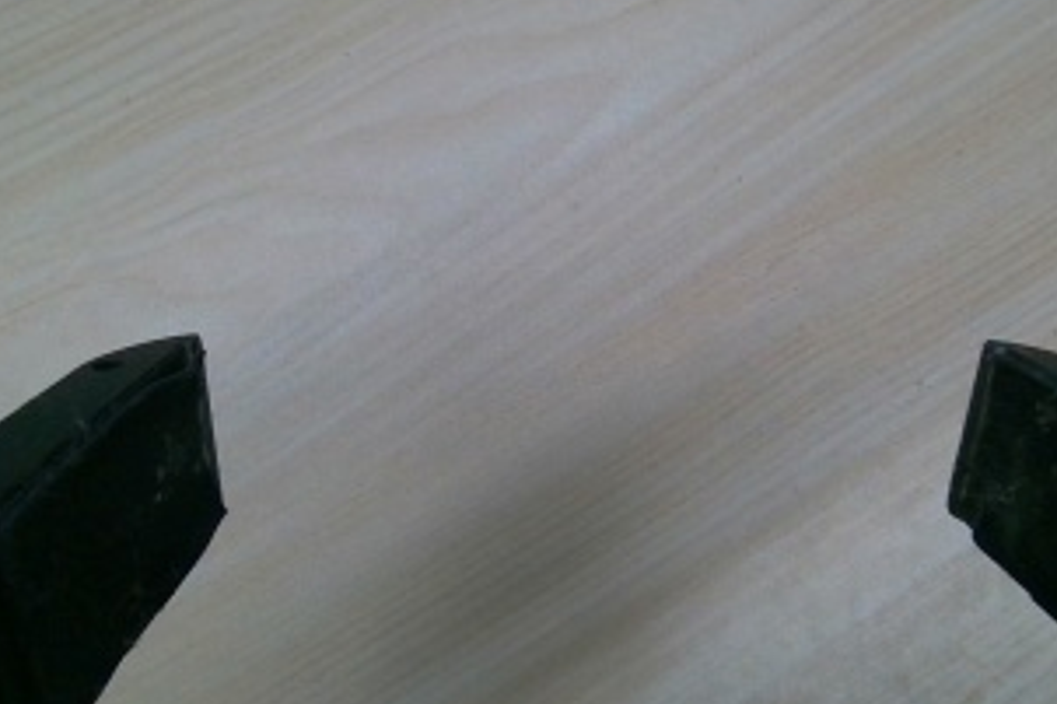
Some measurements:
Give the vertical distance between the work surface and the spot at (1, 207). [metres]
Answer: It's 0.000 metres up.
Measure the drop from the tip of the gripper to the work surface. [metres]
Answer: The drop is 0.056 metres.
